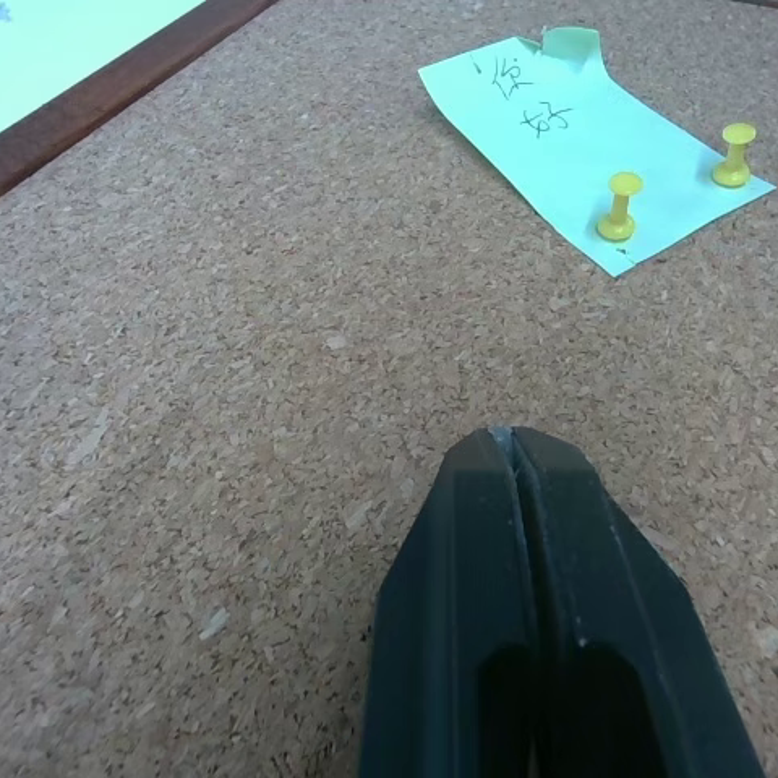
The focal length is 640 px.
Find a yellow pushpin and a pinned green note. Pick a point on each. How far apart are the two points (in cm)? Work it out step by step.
Yellow pushpin: at (616, 226), depth: about 13.3 cm
Pinned green note: at (540, 109), depth: about 16.4 cm
Difference across the image: about 4.0 cm
Depth difference = 16.4 - 13.3 = 3.1 cm
Distance = sqrt(difference across the image^2 + depth difference^2) = sqrt(4.0^2 + 3.1^2) = 5.1 cm
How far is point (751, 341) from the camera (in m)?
0.118
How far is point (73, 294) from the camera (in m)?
0.128
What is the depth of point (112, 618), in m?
0.090
